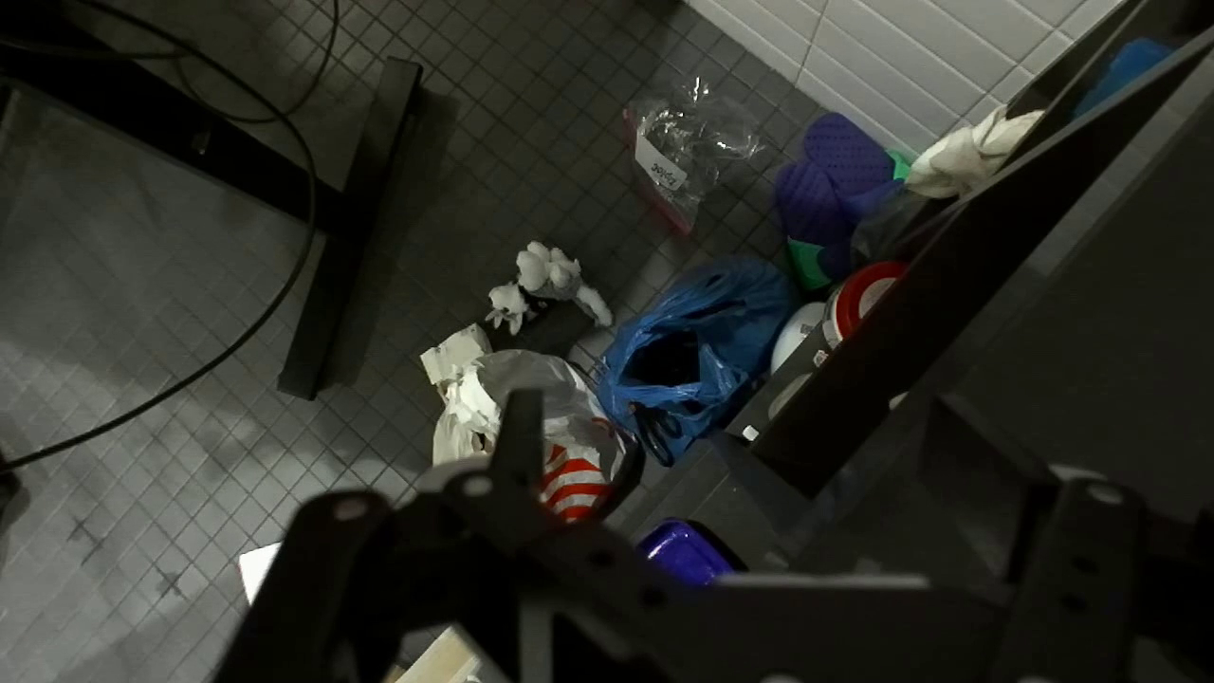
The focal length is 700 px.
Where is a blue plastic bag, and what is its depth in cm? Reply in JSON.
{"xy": [689, 352], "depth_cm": 98.9}
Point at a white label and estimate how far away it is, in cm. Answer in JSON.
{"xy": [659, 167], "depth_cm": 109.9}
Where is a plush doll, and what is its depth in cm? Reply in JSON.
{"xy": [545, 283], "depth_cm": 111.6}
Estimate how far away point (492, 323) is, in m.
1.16
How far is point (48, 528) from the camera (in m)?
1.22
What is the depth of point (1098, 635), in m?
0.08
